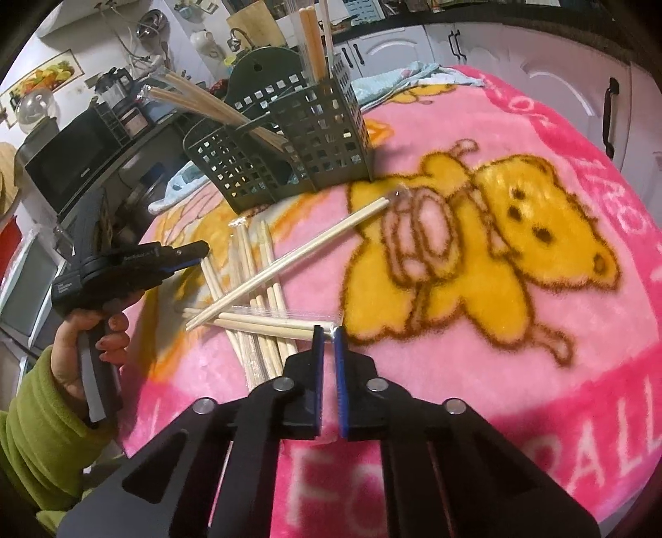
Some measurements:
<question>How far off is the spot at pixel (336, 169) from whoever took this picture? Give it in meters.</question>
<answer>~0.228 m</answer>
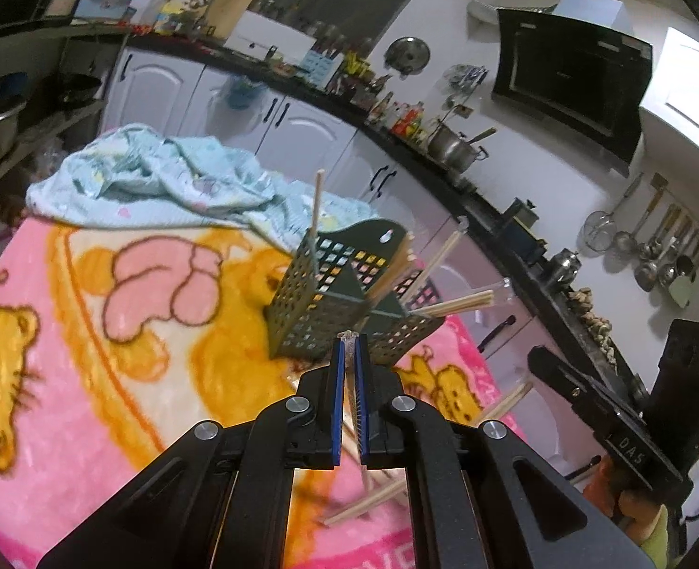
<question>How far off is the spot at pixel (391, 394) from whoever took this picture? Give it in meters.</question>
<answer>~0.085 m</answer>
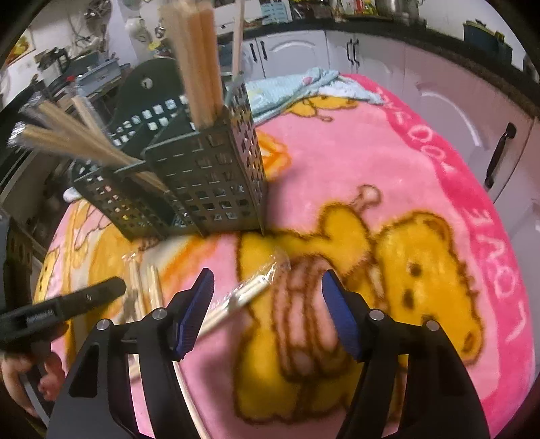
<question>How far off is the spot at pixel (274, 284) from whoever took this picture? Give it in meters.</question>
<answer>~0.153 m</answer>
